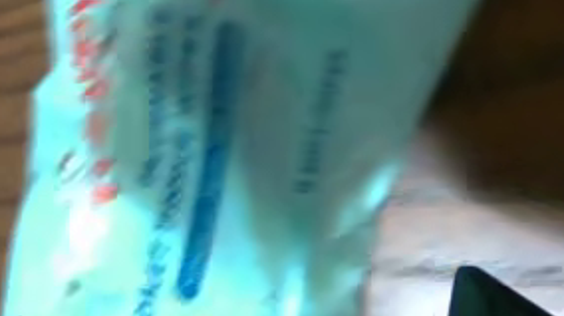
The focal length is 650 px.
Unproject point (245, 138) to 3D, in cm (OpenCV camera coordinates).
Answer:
(-0.6, -0.3, 10.8)

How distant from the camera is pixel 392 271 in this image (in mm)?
129

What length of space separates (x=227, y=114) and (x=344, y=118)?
19 millimetres

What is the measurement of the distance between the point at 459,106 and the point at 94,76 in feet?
0.210

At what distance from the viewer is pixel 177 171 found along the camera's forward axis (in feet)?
0.358

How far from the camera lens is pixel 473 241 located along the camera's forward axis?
12.2 cm

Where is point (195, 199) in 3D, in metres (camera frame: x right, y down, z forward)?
(-0.015, 0.007, 0.110)

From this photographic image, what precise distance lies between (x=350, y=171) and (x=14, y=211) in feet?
0.299

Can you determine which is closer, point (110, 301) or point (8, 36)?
point (110, 301)

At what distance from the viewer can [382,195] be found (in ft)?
0.399

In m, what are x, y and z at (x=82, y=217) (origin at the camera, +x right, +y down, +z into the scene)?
(-0.036, 0.011, 0.115)

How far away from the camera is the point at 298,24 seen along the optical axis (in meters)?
0.102

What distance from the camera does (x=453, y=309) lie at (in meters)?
0.094

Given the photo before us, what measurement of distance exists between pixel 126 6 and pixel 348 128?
4.2cm

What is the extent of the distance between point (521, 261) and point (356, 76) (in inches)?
1.79

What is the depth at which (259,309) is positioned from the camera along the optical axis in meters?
0.116

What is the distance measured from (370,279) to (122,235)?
4.9 centimetres

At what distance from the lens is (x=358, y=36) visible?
0.339 feet

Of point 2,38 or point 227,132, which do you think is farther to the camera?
point 2,38

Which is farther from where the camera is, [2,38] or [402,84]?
[2,38]

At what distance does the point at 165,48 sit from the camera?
0.103 metres
